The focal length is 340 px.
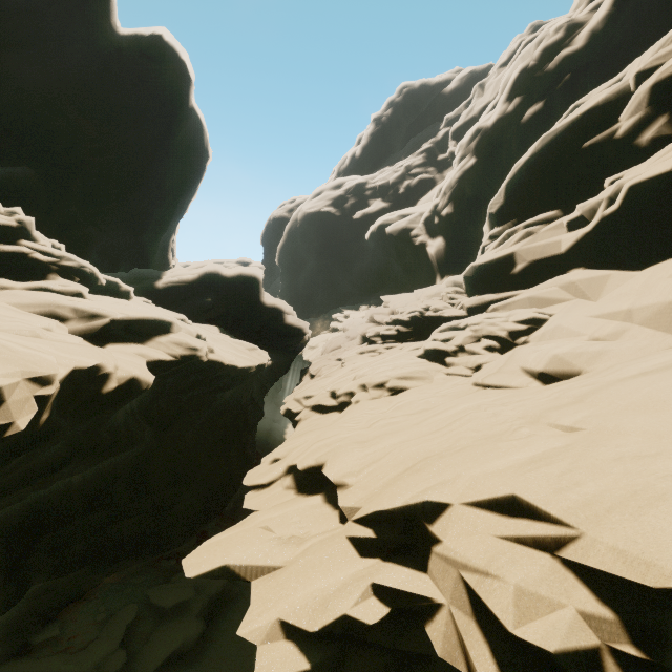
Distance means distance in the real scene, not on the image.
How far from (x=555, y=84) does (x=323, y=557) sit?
3900cm

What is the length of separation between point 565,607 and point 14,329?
9.21 metres

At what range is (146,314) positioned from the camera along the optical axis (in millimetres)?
10055

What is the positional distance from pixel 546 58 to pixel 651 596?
1672 inches

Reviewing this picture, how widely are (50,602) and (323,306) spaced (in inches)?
2073

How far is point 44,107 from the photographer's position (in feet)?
88.1

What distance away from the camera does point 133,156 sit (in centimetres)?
2981

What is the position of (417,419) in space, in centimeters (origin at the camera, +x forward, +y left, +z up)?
(800, -194, -199)

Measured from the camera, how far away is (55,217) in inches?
1054

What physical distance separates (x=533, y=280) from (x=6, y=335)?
55.5 feet

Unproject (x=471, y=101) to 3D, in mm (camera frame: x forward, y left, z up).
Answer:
(55844, -22599, 39003)

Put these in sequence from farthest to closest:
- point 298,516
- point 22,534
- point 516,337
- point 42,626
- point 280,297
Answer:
point 280,297, point 42,626, point 516,337, point 22,534, point 298,516

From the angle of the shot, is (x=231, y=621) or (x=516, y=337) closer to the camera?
(x=516, y=337)

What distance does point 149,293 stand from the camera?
75.0ft

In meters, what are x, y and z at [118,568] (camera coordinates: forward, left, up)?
(14.09, 9.13, -9.75)

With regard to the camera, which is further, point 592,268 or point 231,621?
point 231,621

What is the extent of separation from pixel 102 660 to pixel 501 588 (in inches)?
661

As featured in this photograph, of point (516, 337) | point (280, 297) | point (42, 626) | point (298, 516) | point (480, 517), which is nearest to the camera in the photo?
point (480, 517)

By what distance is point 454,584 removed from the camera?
9.95ft

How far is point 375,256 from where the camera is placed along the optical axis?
161 ft

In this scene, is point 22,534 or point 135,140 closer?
point 22,534

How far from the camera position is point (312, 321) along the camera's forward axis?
5562cm

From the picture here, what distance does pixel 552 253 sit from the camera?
13711 mm
